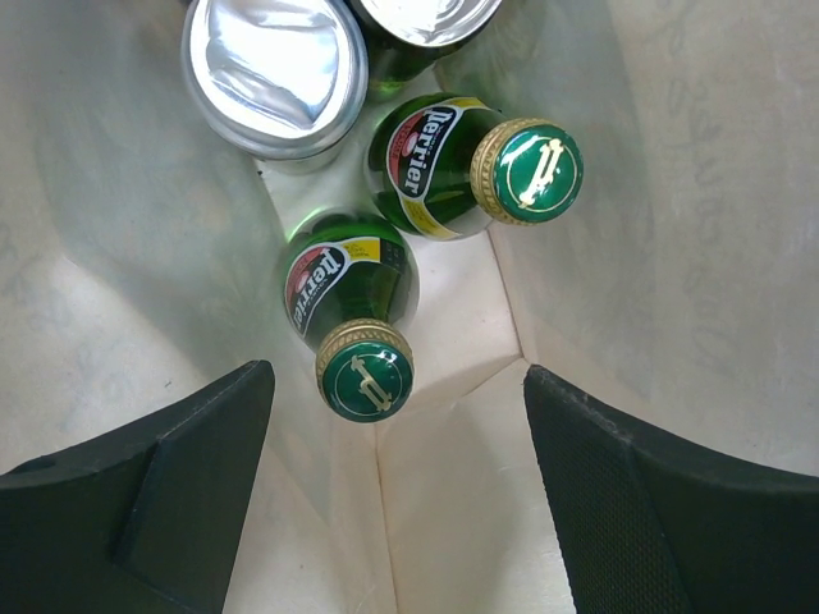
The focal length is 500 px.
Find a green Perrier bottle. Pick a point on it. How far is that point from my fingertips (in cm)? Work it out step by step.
Where the fingertips would meet: at (394, 372), depth ≈ 14.9 cm
Green Perrier bottle: at (453, 166), depth ≈ 17.0 cm
Forward = object depth - fingertip depth = 17.0 - 14.9 = 2.1 cm
Right of the fingertips ≈ 2.0 cm
Down from the fingertips ≈ -6.7 cm
Distance = √(forward² + right² + down²) = √(2.1² + 2.0² + (-6.7)²) = 7.3 cm
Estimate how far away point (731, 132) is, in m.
0.123
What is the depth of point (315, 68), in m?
0.149
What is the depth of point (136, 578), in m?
0.076
